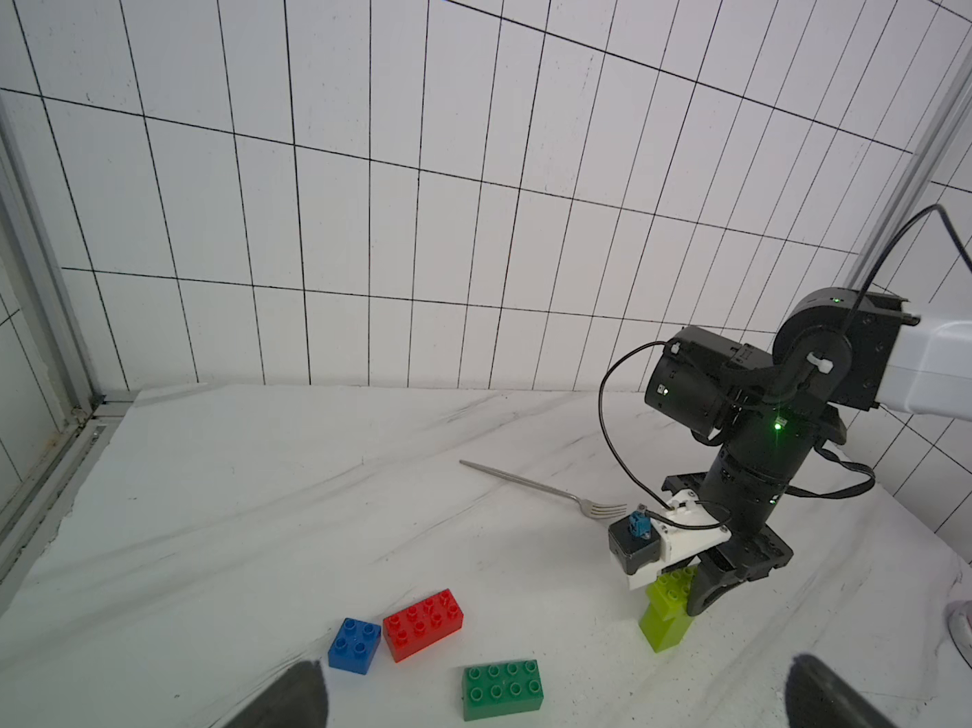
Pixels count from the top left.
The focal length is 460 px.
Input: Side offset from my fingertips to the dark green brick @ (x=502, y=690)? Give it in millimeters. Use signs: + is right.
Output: -33
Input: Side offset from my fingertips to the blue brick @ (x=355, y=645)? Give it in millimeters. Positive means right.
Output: -149
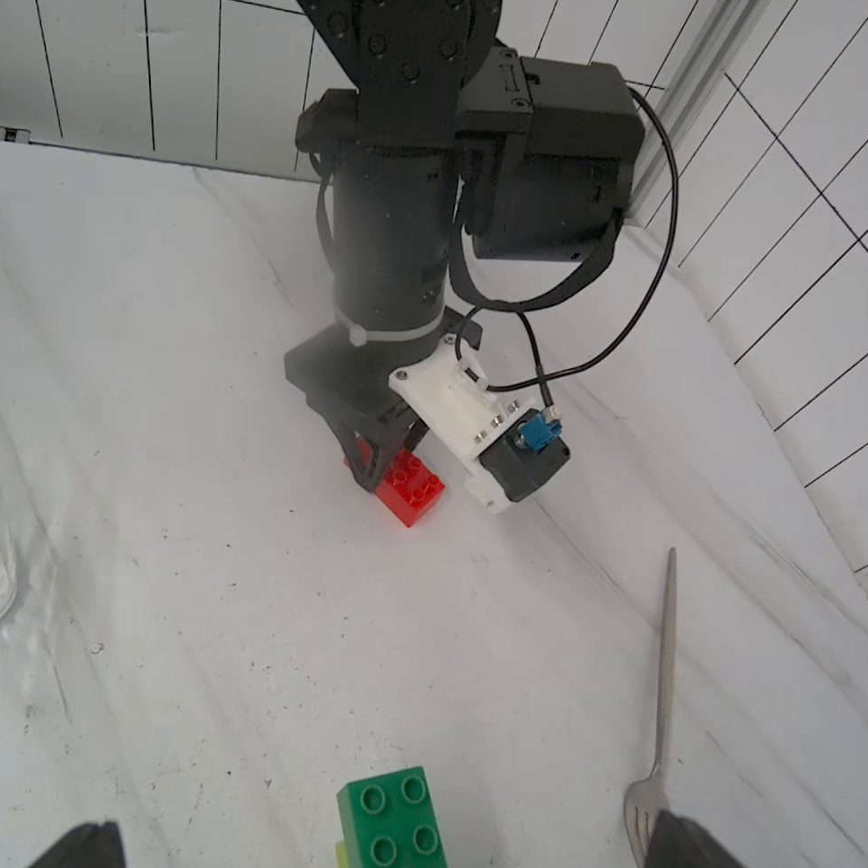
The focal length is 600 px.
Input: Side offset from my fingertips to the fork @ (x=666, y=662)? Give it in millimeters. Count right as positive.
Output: 185
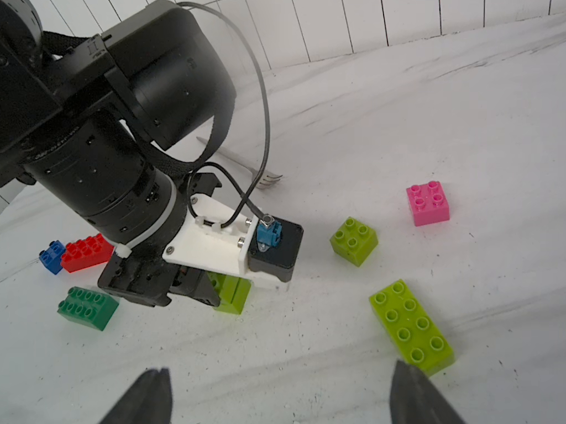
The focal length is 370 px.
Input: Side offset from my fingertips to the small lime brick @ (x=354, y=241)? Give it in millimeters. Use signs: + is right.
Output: 69
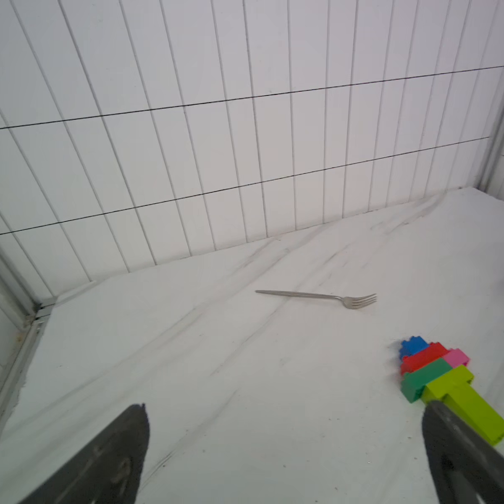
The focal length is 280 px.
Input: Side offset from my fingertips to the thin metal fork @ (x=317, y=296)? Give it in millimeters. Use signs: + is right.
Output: 69
